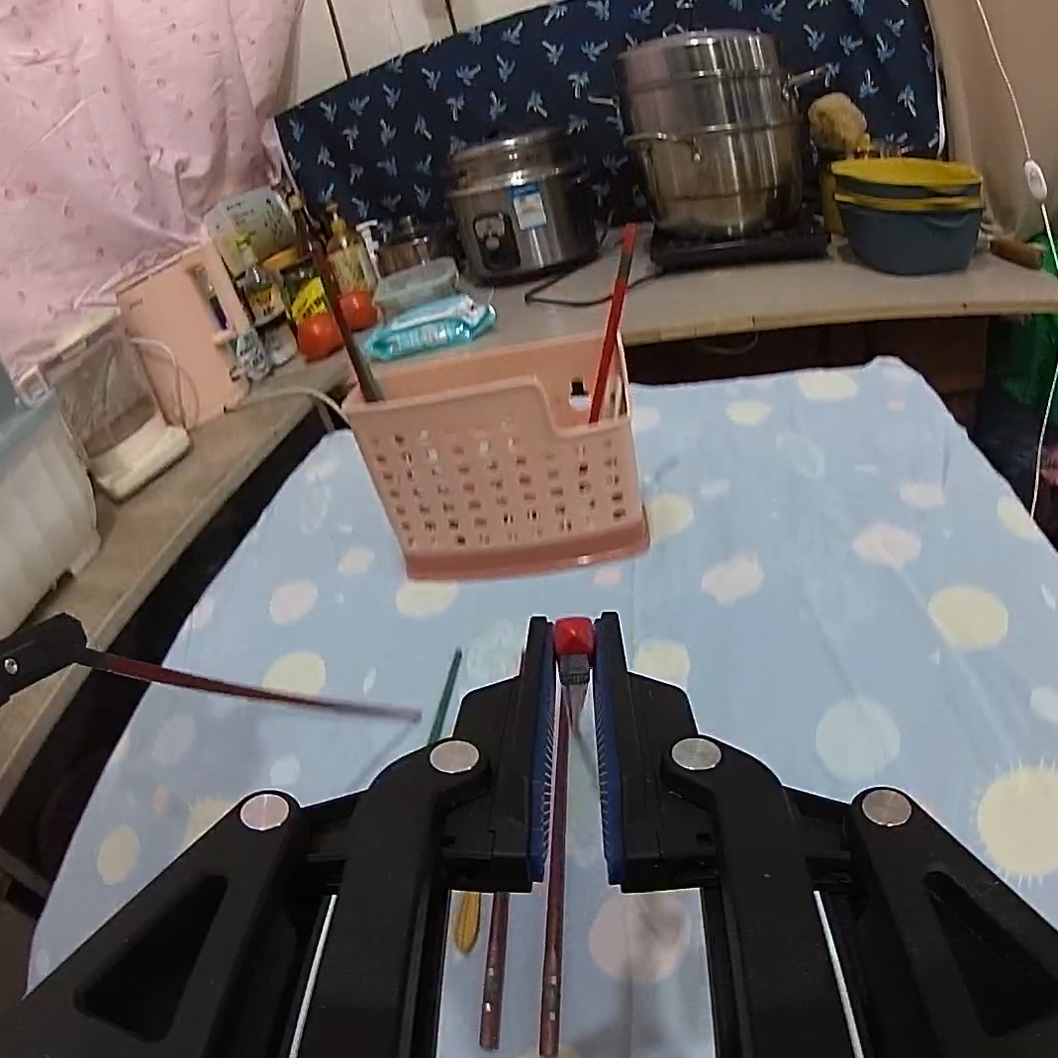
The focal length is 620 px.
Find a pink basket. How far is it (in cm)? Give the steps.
Pixel: (486, 460)
Endpoints: (373, 479), (632, 444)
Span in the image = sqrt((632 - 373)^2 + (479 - 444)^2) = 261 px
Real span ≈ 17.9 cm
Depth = focal length * real span / span in the image = 620 * 17.9 / 261 = 42.5 cm
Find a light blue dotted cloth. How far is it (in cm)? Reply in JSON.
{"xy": [860, 613], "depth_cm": 33.9}
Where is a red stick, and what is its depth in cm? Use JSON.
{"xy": [602, 380], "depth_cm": 41.1}
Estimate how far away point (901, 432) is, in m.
0.48
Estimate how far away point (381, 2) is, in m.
1.05
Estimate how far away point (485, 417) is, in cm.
37.6
